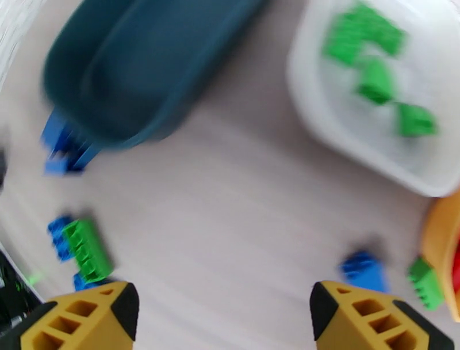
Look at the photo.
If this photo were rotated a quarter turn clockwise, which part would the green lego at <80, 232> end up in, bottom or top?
top
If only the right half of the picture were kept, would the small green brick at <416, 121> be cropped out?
no
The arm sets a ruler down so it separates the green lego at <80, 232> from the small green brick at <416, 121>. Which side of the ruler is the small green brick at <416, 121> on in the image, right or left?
right
